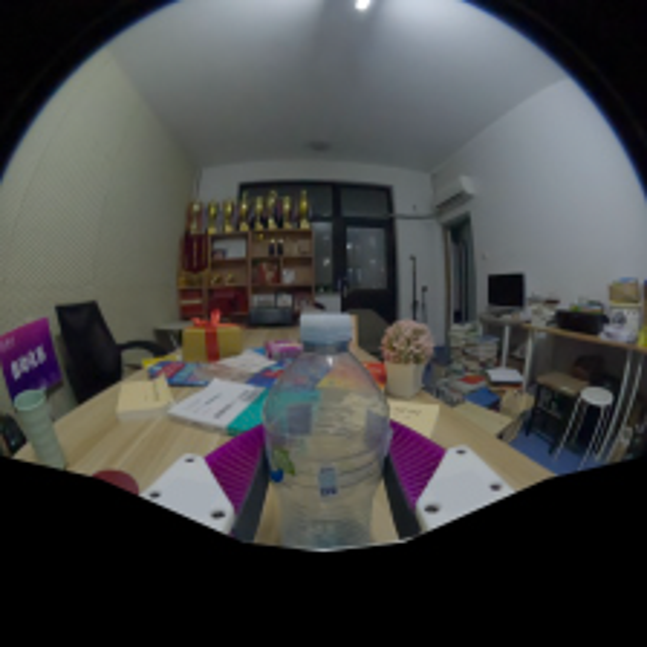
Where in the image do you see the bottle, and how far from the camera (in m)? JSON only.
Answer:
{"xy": [324, 434], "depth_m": 0.092}

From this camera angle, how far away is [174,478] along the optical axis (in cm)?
7.2

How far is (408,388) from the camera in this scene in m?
0.528

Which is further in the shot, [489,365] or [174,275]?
[174,275]

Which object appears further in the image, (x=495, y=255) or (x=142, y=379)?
(x=495, y=255)

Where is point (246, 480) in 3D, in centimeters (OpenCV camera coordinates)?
(-3.1, 6.3, 8.2)

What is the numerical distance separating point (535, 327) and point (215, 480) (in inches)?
85.71

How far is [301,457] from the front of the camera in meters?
0.093

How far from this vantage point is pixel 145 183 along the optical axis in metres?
1.774

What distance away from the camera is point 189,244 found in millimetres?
3018

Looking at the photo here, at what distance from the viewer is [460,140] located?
223.9 cm

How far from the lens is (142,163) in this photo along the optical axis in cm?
157.8

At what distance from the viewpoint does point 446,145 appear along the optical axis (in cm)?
248.4

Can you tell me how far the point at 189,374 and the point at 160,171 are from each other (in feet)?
8.932

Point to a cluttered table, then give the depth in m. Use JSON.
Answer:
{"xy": [174, 434], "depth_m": 0.340}

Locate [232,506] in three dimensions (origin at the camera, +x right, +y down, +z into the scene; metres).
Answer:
(-0.032, 0.063, 0.064)

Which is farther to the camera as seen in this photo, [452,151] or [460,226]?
[460,226]

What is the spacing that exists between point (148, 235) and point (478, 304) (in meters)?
4.042

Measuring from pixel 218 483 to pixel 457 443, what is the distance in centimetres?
38.8
